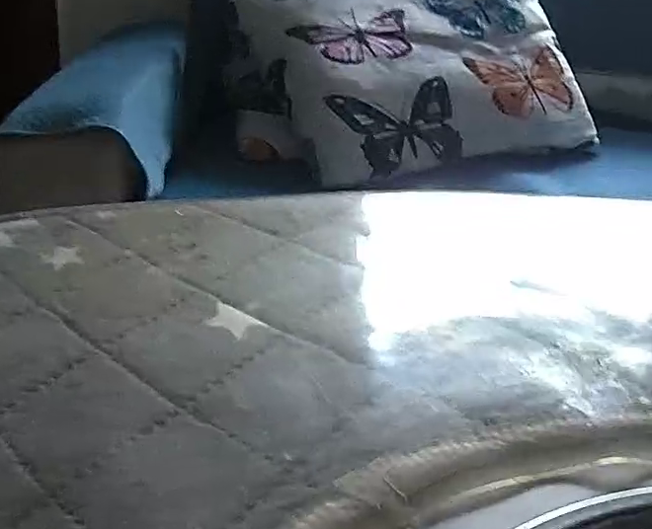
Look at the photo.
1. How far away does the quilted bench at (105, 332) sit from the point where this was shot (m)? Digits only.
0.286
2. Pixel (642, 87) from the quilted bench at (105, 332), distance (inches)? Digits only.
65.0
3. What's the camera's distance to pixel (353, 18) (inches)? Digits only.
53.1
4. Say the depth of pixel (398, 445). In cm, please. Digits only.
22.6
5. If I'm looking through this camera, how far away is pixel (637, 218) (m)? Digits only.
0.379
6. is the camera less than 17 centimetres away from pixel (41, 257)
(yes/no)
no
